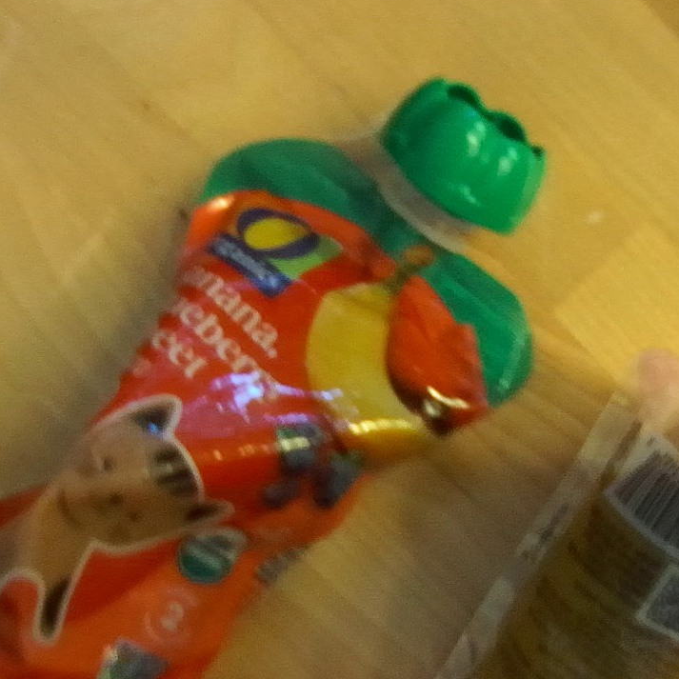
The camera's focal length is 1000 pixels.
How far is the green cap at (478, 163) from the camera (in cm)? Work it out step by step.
Physical span: about 2.9 cm
Edges: (400, 105), (531, 203)
Apparent span = sqrt((531 - 400)^2 + (203 - 105)^2) = 164 px
Distance = focal length * physical span / apparent span = 1000 * 2.9 / 164 = 17.7 cm
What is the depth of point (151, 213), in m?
0.21
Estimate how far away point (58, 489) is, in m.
0.17
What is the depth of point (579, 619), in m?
0.19
